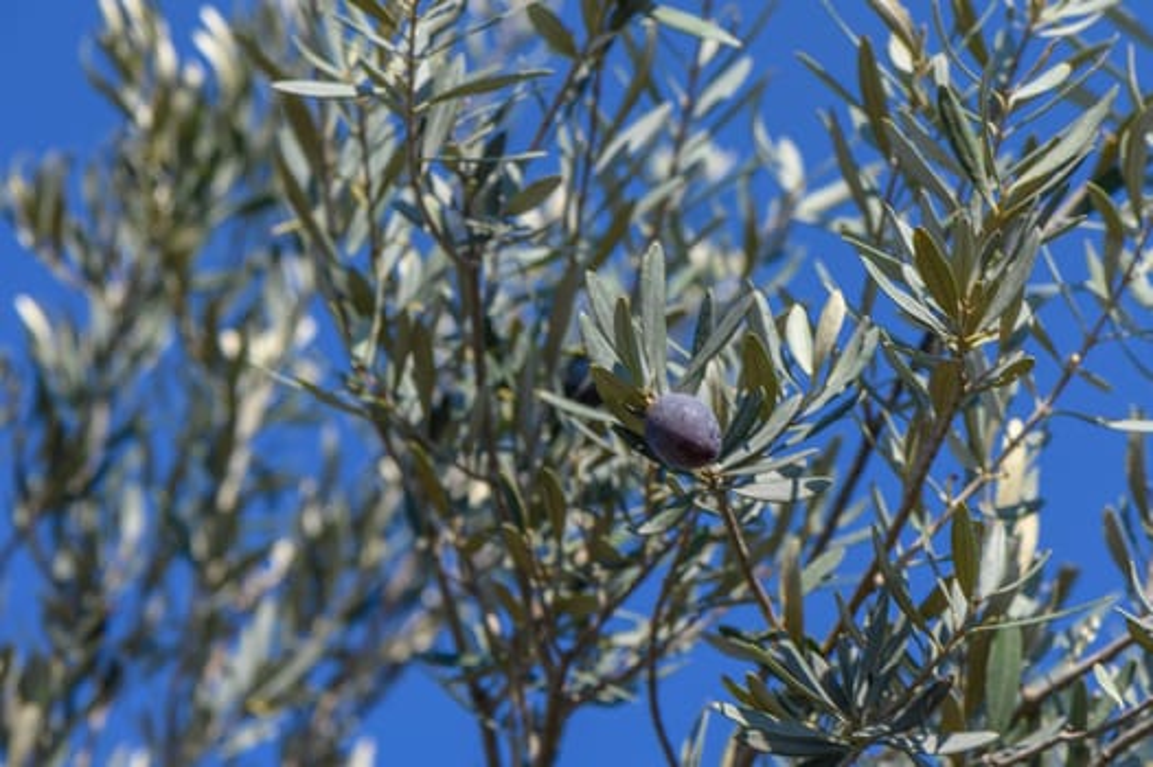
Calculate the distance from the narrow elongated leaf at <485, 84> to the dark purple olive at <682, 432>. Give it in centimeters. 19.2 centimetres
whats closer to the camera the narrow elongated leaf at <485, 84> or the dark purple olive the dark purple olive
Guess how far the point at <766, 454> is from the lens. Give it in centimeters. 84.7 centimetres
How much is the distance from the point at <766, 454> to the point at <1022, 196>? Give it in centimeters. 10.1 centimetres
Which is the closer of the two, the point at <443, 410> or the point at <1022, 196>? the point at <1022, 196>
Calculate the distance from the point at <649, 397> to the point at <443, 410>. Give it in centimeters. 27.6 centimetres
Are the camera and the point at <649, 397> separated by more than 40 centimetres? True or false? true
